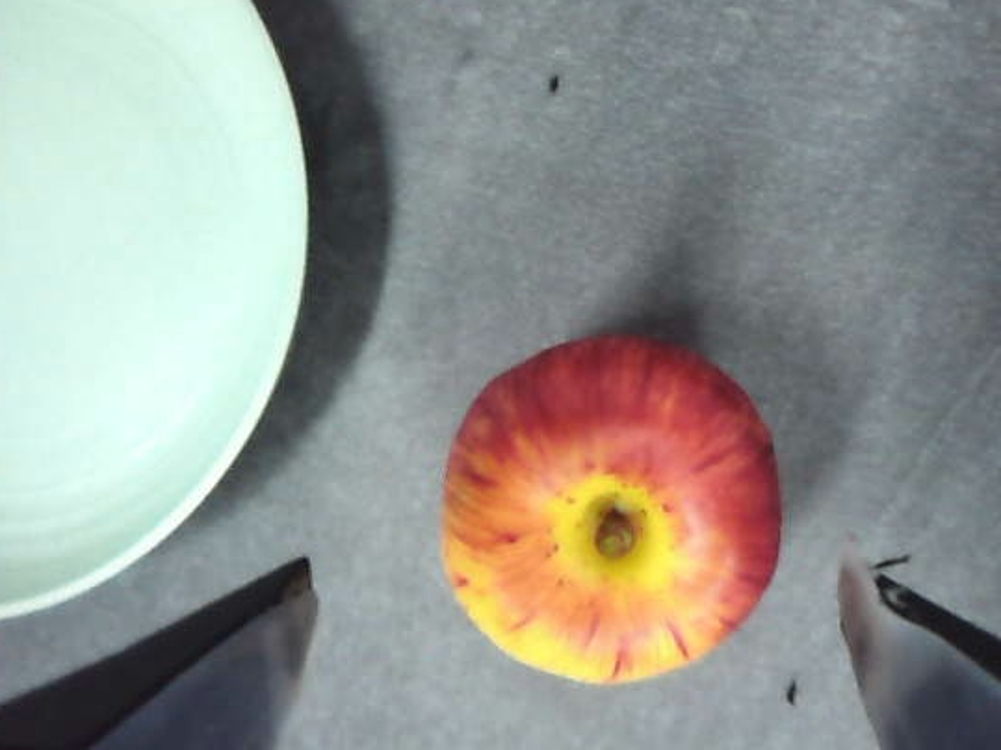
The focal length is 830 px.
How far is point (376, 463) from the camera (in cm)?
22.5
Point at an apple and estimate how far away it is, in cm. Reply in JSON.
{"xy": [613, 502], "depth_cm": 15.5}
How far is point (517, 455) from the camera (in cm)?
15.5
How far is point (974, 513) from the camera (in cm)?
20.6
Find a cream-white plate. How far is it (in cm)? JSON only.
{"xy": [143, 177], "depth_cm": 22.7}
